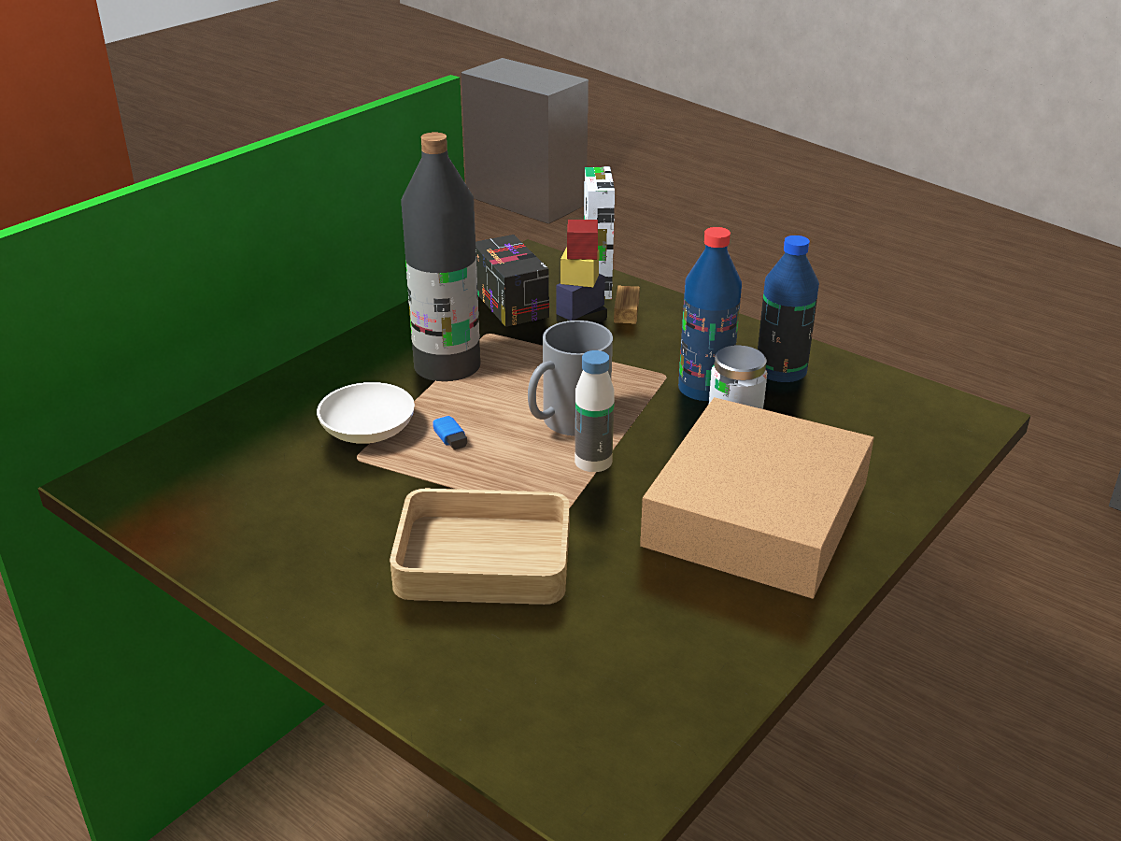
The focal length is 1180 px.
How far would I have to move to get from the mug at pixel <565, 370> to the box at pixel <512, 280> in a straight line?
0.28 m

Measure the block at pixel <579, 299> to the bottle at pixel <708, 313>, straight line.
0.25 m

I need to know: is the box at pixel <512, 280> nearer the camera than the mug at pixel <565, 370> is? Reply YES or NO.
NO

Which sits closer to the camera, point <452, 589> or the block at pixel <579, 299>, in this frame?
point <452, 589>

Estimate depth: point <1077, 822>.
1.93 m

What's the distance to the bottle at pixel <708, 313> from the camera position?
1.42 m

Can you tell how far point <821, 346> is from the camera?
1.61 m

